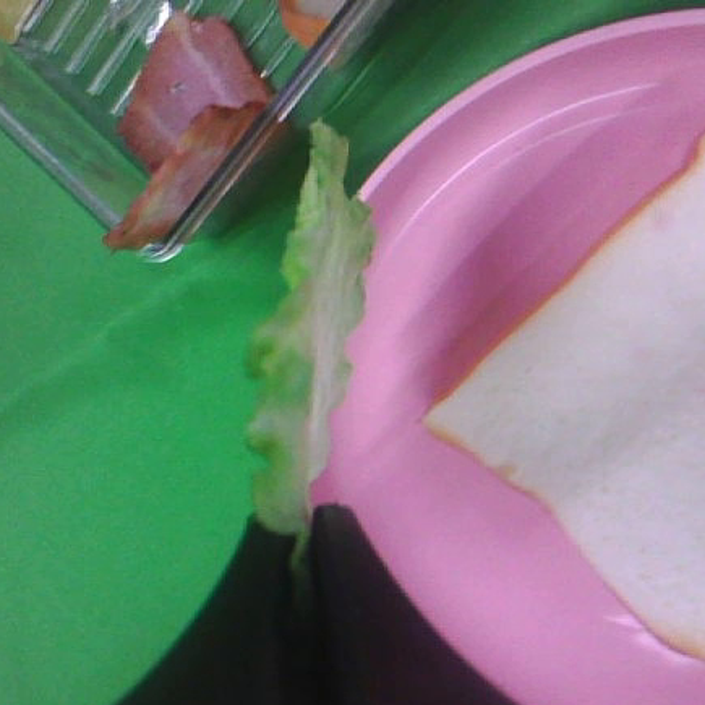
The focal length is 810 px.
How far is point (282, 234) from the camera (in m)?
0.247
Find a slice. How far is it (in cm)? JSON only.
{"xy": [645, 404], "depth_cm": 20.3}
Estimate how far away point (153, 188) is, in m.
0.168
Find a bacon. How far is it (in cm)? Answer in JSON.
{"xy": [200, 68], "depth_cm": 23.4}
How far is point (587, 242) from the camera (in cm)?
21.9
